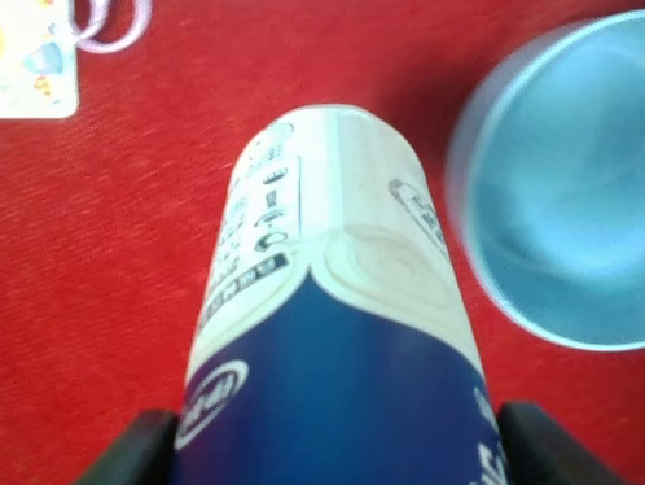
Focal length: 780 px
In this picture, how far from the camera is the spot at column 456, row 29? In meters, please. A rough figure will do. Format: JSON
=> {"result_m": 0.30}
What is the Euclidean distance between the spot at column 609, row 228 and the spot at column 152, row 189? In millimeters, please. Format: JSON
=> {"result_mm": 185}
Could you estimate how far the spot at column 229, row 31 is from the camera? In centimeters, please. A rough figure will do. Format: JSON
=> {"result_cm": 29}
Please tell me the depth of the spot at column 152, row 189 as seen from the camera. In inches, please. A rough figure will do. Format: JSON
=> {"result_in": 12}
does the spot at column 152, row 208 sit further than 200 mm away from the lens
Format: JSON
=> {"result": true}
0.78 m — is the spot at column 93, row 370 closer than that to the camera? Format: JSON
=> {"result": true}
